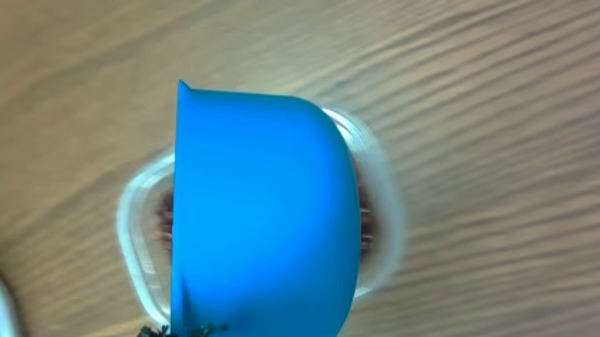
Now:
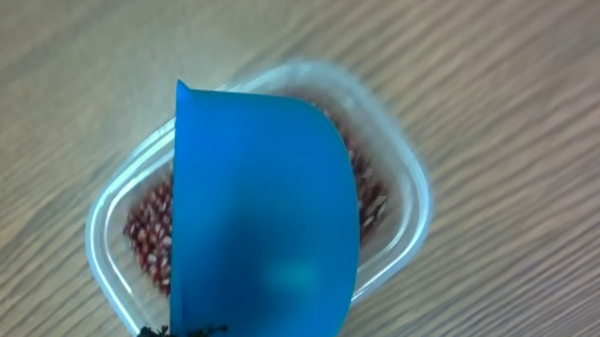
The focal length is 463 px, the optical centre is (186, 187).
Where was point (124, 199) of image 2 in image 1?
[157, 186]
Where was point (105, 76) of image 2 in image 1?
[176, 77]
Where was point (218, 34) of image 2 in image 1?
[276, 60]
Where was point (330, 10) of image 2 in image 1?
[382, 56]
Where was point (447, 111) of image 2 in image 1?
[469, 171]
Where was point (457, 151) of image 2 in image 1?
[469, 210]
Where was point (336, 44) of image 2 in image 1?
[379, 88]
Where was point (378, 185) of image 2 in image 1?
[369, 223]
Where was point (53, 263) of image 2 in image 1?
[102, 220]
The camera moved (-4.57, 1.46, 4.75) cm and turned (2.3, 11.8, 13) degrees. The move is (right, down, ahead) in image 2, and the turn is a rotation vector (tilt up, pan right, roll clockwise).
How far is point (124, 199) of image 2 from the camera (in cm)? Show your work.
Same point in image 1: (157, 186)
Lens distortion: small
With the camera's turn undone = (157, 186) rotated by (-2.3, -11.8, -13) degrees = (62, 223)
Shift in x = 62 - 124 = -62 px
Pixels from centre = 62 - 186 = -124 px
Depth = (focal length * move right - pixels from centre * move ahead) / shift = (463 * (-4.57) - (-124) * 4.75) / (-62) = (-2115.91 - (-589)) / (-62) = -1526.91 / (-62) = 24.6 cm
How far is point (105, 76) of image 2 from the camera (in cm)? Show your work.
Same point in image 1: (176, 77)
Lens distortion: small
With the camera's turn undone = (176, 77) rotated by (-2.3, -11.8, -13) degrees = (57, 109)
Shift in x = 57 - 105 = -48 px
Pixels from centre = 57 - 186 = -129 px
Depth = (focal length * move right - pixels from centre * move ahead) / shift = (463 * (-4.57) - (-129) * 4.75) / (-48) = (-2115.91 - (-612.75)) / (-48) = -1503.16 / (-48) = 31.3 cm
